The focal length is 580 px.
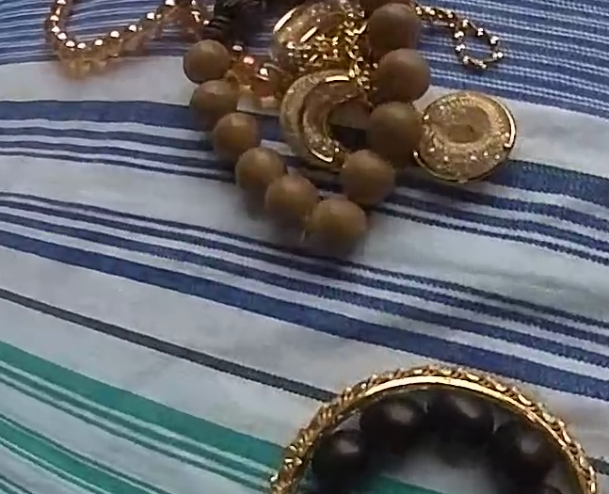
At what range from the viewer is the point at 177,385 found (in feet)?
0.482

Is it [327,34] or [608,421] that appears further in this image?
[327,34]

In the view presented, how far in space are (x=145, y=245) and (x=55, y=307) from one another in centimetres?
3.7

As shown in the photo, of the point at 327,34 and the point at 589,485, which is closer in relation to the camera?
the point at 589,485

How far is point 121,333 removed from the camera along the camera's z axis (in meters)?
0.156

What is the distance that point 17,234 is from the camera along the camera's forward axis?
179mm

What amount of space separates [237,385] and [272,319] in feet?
0.061

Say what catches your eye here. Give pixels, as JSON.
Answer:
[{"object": "gold bangle", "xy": [438, 380]}]

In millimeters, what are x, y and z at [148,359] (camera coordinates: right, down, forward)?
(-43, 29, 152)

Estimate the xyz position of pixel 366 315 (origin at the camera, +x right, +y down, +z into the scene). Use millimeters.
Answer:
(14, 16, 134)

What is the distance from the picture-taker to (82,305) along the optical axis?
0.535 feet

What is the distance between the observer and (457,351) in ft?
0.412

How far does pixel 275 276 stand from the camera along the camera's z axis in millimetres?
145

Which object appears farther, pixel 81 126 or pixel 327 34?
pixel 81 126

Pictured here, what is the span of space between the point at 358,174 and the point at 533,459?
76mm

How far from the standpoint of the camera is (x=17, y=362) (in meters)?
0.168

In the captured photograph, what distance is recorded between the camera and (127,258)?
161 mm

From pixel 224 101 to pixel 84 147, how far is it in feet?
0.180
